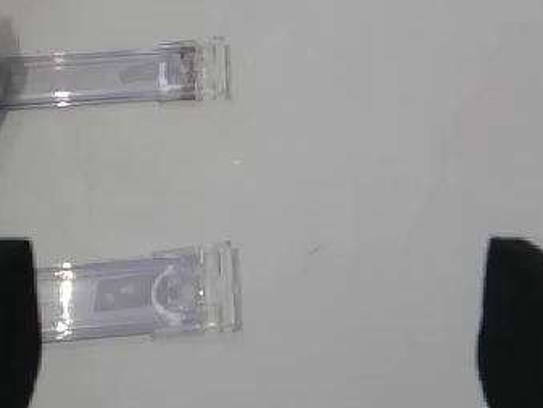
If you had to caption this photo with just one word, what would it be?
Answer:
Transparent
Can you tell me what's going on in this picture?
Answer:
Two clear plastic pieces, long and narrow with clip-like ends, lie on a pale, plain surface, with dark gripper fingers showing at the lower left and right edges.
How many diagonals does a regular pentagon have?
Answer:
A regular pentagon has five diagonals.
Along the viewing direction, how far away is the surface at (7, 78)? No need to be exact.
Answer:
414 mm.
